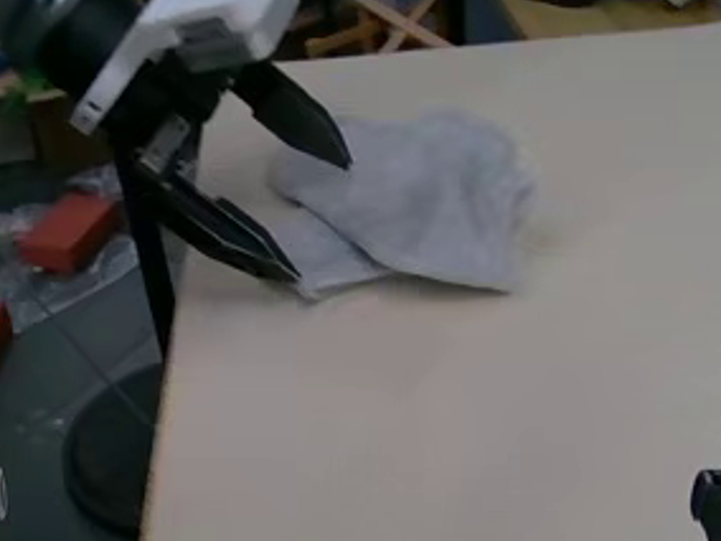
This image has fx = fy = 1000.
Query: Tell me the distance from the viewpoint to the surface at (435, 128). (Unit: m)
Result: 0.507m.
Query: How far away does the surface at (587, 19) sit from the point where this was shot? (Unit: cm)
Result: 109.8cm.
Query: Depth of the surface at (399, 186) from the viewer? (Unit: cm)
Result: 47.6cm.
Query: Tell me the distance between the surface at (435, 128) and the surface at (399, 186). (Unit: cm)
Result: 4.8cm.
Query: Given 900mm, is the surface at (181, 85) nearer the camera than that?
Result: Yes.
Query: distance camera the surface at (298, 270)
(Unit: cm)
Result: 43.0cm.
